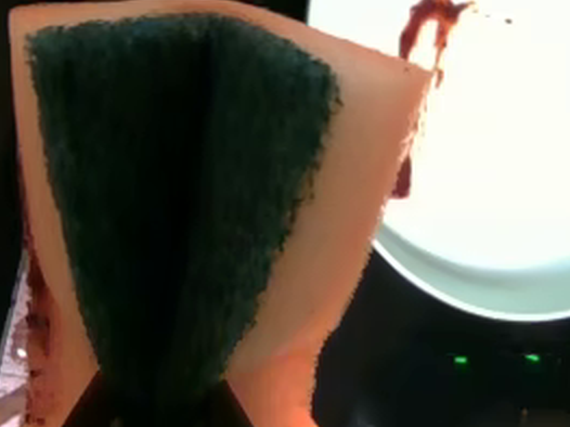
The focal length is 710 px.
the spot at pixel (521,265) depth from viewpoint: 11 inches
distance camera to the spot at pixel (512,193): 11 inches
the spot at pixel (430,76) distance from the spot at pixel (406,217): 2 inches
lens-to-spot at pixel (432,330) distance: 11 inches
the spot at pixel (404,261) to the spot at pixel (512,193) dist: 2 inches
